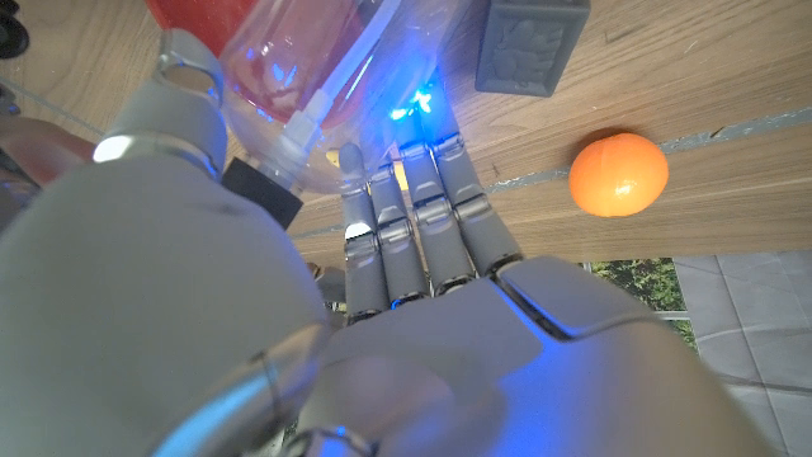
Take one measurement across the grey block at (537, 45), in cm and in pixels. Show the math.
Real size ≈ 5.6 cm
Edge pixels: (481, 41), (572, 49)
Apparent size = √((572 - 481)² + (49 - 41)²) = 91 px
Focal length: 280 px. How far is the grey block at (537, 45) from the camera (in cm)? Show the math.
Distance from the camera = focal length · real size / apparent size = 280 · 5.6 / 91 = 17.2 cm
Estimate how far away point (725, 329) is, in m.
0.388
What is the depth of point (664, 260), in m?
0.459
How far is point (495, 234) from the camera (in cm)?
10.2
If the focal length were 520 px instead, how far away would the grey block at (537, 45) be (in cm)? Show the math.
Distance from the camera = focal length · real size / apparent size = 520 · 5.6 / 91 = 32.0 cm
